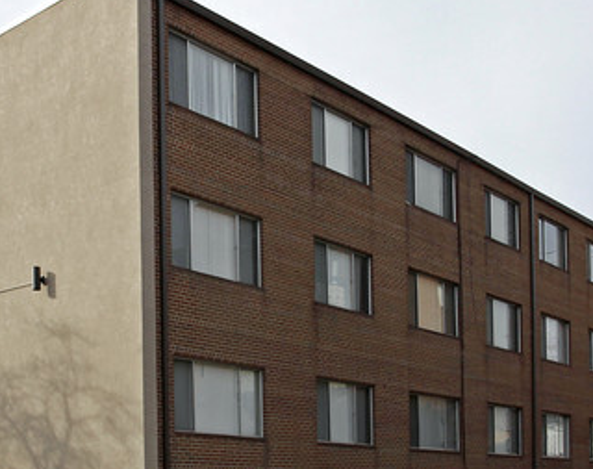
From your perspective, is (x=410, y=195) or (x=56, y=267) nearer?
(x=56, y=267)

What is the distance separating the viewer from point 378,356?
75.7 feet

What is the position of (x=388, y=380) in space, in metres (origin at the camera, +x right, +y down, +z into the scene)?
(1.92, 3.07, 23.32)

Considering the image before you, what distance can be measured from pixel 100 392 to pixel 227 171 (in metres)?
4.46

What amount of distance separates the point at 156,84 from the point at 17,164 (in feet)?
11.6

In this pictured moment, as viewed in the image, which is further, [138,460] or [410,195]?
[410,195]

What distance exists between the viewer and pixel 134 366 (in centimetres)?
1683

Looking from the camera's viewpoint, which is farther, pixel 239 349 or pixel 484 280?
pixel 484 280

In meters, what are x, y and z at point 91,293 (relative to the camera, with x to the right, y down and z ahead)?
(-3.31, 0.96, 17.82)

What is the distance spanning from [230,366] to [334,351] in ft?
10.8

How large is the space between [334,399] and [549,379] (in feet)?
40.3

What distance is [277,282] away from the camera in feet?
66.1

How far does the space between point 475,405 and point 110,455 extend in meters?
12.4

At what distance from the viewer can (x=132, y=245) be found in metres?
17.1

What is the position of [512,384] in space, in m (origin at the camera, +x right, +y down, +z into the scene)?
(5.68, 3.96, 29.44)

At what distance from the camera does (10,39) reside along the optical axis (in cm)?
2034

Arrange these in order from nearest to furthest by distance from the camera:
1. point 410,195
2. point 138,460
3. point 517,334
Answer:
point 138,460
point 410,195
point 517,334

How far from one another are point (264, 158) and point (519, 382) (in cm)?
1281

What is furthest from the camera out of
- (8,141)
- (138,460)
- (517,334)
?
(517,334)

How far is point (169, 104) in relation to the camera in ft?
59.6

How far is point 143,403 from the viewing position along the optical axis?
16.6m

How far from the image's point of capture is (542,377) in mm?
31451

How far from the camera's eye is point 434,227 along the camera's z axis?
2620 centimetres
